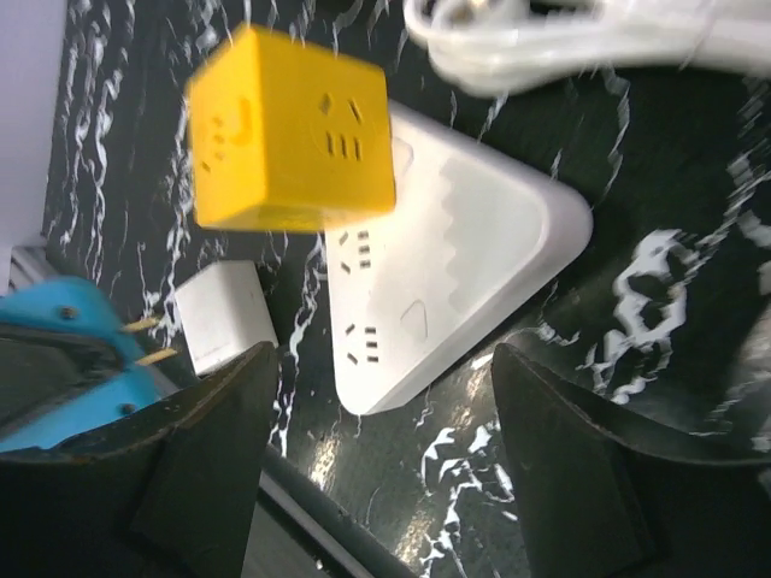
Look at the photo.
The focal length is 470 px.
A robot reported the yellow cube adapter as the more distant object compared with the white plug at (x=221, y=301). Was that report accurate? No.
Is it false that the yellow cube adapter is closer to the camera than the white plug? No.
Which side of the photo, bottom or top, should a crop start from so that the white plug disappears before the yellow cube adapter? Bottom.
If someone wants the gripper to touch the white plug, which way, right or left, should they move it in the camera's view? Left.
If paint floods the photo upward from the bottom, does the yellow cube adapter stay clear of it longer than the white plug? Yes.
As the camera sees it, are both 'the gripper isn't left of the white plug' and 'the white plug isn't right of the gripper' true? Yes.
